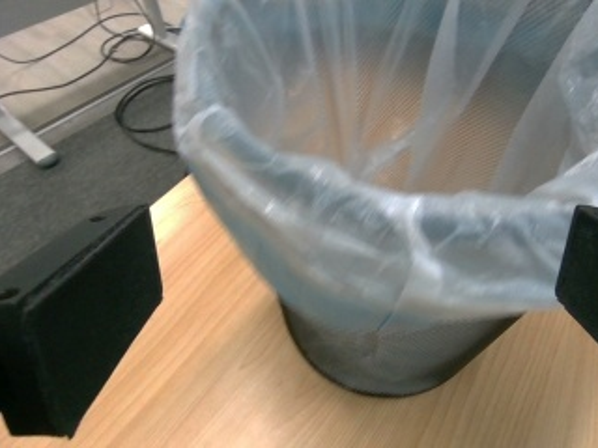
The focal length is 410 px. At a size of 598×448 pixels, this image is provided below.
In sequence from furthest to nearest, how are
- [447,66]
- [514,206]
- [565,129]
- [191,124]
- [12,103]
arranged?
[12,103], [447,66], [565,129], [191,124], [514,206]

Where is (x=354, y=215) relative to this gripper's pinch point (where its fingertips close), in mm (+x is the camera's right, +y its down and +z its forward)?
(-2, -5, 13)

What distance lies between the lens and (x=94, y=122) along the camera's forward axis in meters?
1.657

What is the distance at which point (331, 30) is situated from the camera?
0.276 m

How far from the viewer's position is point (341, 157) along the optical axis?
0.352 meters

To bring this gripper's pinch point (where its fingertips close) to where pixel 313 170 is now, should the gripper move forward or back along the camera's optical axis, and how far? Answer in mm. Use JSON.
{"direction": "forward", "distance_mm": 22}

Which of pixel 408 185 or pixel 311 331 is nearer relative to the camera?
pixel 311 331

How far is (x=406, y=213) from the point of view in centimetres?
12.0

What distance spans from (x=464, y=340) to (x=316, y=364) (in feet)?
0.454

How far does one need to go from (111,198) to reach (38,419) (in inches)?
57.47

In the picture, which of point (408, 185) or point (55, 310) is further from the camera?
point (408, 185)

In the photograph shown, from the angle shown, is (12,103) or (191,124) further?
(12,103)

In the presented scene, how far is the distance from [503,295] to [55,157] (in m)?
1.698

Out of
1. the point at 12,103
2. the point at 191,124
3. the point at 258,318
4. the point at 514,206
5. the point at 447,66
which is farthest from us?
the point at 12,103

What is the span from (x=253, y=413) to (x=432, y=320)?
0.889 ft

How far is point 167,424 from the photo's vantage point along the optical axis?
0.345 m

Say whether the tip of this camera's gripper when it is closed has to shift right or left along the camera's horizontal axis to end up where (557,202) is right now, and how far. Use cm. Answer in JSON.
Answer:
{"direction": "right", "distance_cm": 6.0}

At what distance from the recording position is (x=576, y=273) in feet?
0.267

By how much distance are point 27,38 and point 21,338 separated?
2.560 meters

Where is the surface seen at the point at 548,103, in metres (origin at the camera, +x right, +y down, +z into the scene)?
(0.153, -0.074, 0.235)

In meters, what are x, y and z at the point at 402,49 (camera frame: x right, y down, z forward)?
(0.077, -0.129, 0.294)

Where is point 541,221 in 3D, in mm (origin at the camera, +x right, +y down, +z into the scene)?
(73, -1, 116)

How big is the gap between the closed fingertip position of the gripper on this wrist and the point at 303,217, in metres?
0.025

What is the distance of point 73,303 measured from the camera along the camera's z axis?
6.8cm

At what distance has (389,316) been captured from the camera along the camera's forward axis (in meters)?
0.126

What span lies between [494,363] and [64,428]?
0.374 m

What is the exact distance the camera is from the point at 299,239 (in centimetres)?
12.8
